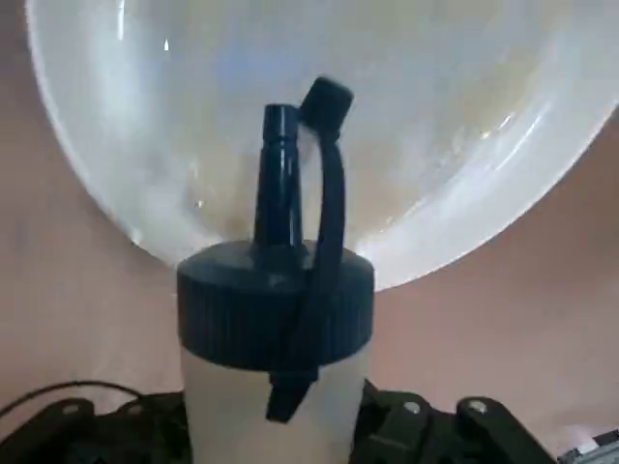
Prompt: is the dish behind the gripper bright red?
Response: no, it's whitish

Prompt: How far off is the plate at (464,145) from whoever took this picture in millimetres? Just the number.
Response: 157

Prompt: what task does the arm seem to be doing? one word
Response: pouring

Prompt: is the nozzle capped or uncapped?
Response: uncapped, cap hanging beside it

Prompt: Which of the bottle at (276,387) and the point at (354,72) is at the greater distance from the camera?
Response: point at (354,72)

